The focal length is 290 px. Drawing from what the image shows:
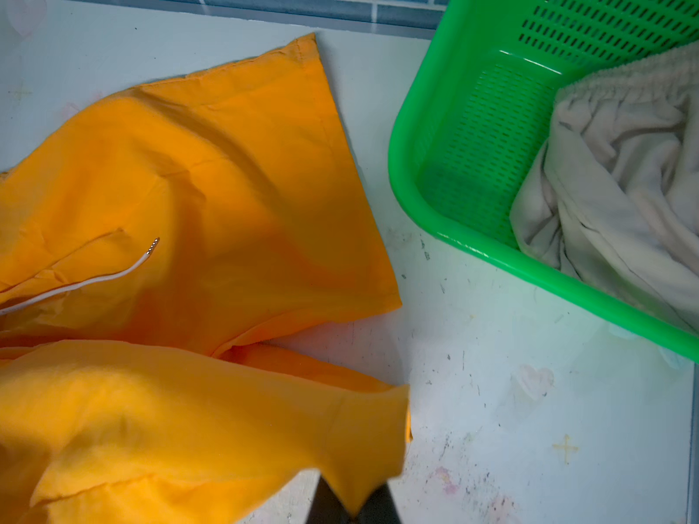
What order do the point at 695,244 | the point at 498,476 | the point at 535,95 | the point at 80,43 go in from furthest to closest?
the point at 80,43
the point at 535,95
the point at 498,476
the point at 695,244

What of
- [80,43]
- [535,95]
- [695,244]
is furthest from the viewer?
[80,43]

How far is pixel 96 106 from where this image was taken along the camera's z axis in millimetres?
316

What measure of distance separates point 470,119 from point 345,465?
1.140 feet

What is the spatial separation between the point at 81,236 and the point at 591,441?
21.90 inches

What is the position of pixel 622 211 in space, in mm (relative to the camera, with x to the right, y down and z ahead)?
(228, -40, 251)

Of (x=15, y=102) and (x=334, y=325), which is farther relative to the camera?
(x=15, y=102)

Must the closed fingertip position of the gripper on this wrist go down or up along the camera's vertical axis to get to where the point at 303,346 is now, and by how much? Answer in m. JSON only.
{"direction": "down", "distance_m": 0.032}

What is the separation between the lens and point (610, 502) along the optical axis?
285mm

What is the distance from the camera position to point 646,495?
0.285 metres

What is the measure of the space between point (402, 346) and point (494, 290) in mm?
111

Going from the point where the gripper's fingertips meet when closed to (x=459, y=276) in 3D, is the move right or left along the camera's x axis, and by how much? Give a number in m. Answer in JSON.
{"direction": "right", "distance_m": 0.118}

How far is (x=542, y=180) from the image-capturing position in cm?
29.7

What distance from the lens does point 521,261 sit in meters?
0.214

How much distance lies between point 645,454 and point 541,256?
0.218 meters

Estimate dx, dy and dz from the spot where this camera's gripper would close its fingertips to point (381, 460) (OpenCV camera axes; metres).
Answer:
(0.011, -0.002, -0.014)

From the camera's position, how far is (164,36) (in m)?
0.363

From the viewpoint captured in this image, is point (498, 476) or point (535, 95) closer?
point (498, 476)

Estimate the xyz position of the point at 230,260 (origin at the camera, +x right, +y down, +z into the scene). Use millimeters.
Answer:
(-125, -1, 309)

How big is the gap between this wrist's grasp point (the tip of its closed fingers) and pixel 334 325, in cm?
22.1

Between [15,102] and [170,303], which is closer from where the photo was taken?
[170,303]

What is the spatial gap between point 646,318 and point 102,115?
519mm

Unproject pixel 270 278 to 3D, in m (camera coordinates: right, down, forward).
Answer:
(-0.080, 0.016, 0.301)

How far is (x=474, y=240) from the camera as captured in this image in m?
0.218

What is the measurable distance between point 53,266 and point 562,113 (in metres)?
0.528

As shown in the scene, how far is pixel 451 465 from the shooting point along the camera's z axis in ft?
0.961

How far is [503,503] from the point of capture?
288 millimetres
